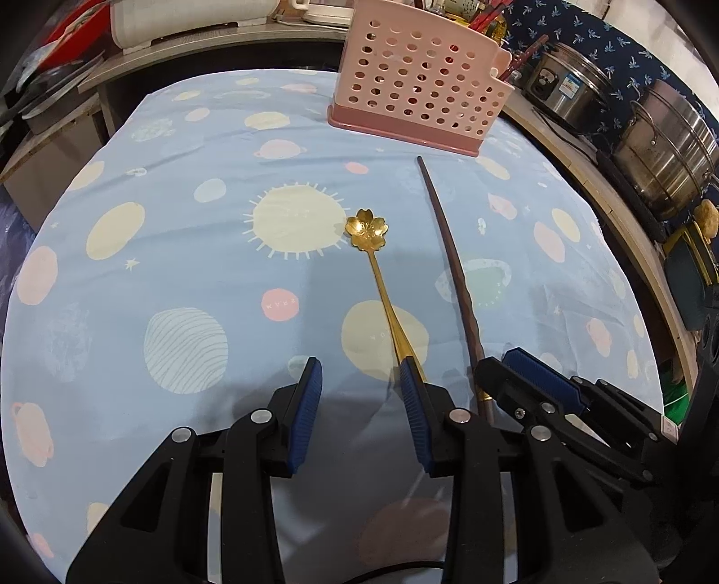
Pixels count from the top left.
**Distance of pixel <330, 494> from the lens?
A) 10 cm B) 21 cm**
A)

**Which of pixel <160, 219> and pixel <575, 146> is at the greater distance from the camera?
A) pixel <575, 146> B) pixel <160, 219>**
A)

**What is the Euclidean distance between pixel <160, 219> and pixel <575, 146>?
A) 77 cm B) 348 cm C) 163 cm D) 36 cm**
A)

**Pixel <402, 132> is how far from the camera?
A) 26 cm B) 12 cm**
A)

